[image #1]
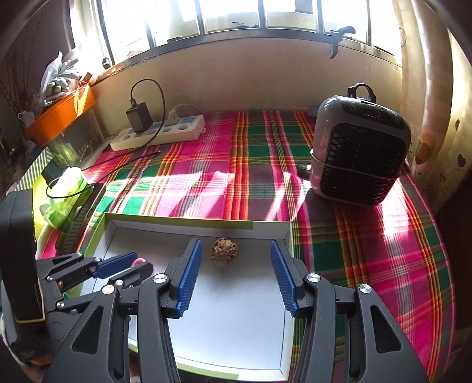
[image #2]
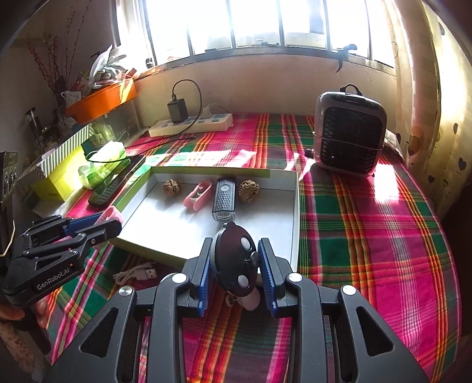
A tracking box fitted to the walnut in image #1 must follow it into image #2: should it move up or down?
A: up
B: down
A
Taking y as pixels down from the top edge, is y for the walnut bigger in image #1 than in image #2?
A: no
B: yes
B
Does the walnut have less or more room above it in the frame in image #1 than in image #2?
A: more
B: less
A
